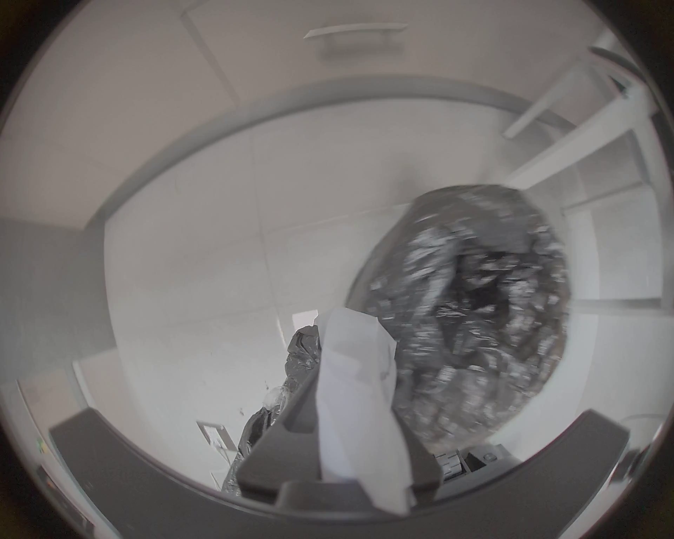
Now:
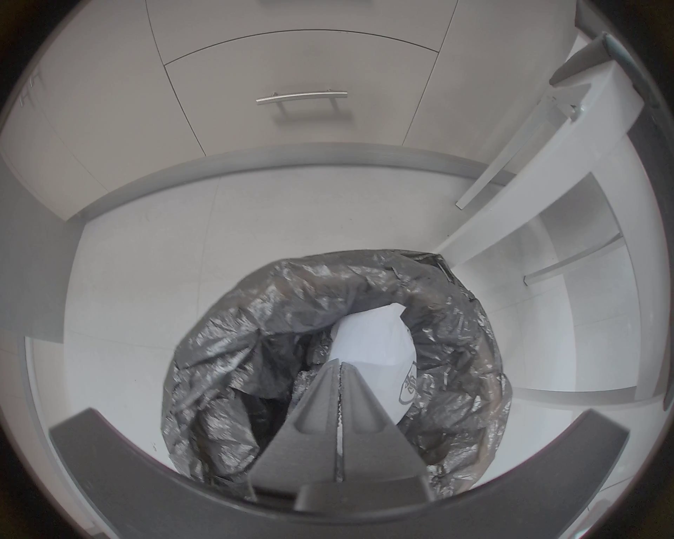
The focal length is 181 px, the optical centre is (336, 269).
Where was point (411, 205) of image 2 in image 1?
[461, 138]
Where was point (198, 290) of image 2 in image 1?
[263, 245]
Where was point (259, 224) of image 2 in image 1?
[314, 167]
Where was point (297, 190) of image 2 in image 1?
[345, 127]
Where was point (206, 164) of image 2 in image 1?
[234, 115]
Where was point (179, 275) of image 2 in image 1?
[237, 234]
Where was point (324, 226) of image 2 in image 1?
[382, 162]
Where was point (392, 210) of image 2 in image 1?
[445, 143]
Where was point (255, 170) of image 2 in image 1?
[290, 112]
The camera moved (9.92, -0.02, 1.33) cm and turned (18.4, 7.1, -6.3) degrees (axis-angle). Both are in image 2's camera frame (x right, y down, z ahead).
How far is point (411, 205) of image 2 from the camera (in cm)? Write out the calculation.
Same point in image 1: (461, 138)
Lens distortion: too large to triangulate
Estimated depth: about 44.9 cm
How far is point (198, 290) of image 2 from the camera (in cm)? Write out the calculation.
Same point in image 1: (263, 245)
Lens distortion: too large to triangulate
Estimated depth: about 33.2 cm
